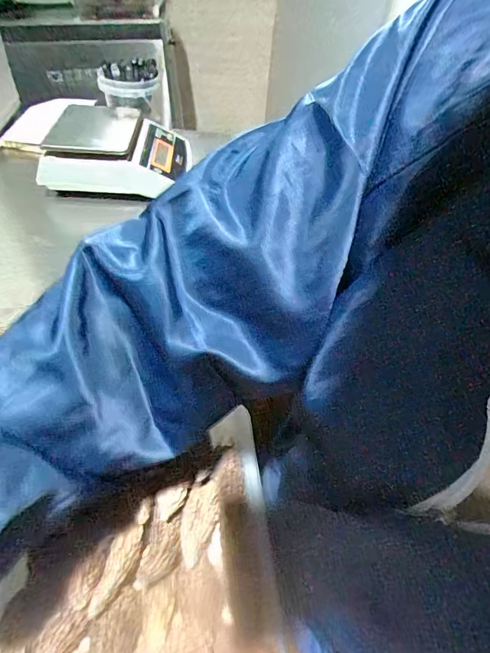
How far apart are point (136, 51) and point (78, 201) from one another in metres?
0.770

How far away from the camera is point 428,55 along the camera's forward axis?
0.147 meters

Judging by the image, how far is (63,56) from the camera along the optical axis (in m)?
1.169

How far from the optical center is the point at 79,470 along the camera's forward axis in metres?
0.207

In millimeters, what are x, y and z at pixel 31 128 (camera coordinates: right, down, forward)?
(-516, -476, 920)

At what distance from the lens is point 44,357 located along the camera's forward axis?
19.3 centimetres

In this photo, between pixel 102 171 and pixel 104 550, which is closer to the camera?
pixel 104 550

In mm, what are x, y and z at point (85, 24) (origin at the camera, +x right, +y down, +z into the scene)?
(-471, -888, 1125)

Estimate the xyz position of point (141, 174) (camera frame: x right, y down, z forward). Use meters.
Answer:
(-0.173, -0.252, 0.636)

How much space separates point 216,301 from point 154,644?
236 millimetres

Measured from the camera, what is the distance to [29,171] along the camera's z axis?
79.1 centimetres

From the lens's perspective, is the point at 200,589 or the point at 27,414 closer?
the point at 27,414

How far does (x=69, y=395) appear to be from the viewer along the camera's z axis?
19.9 centimetres

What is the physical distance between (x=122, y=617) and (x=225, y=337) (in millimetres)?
213

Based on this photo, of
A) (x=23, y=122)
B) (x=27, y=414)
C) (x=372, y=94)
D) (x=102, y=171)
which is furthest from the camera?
(x=23, y=122)

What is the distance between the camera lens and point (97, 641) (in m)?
0.245

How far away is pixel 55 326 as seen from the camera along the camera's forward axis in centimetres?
19.5

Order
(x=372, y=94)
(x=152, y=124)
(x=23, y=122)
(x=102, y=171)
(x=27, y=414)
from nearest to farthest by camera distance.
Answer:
(x=372, y=94) < (x=27, y=414) < (x=102, y=171) < (x=152, y=124) < (x=23, y=122)

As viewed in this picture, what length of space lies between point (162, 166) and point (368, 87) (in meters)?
0.561

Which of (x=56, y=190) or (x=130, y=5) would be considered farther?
(x=130, y=5)

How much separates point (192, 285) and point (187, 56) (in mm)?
1675

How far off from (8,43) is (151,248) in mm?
1435

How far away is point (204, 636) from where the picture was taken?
24.8 centimetres
